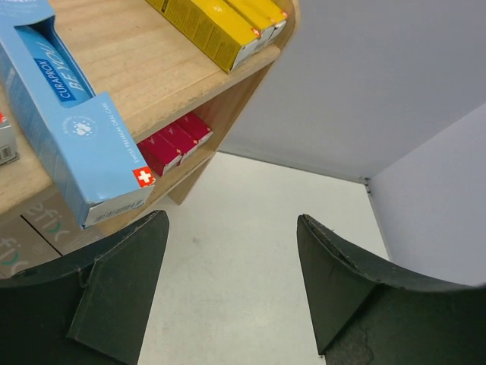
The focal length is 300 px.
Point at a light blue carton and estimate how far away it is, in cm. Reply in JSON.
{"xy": [77, 132], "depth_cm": 14.9}
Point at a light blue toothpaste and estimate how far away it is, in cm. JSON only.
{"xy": [71, 94], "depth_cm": 16.2}
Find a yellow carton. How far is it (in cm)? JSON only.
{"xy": [209, 23], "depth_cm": 25.9}
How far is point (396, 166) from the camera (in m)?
1.012
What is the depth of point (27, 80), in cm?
14.9
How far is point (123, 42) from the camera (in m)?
0.240
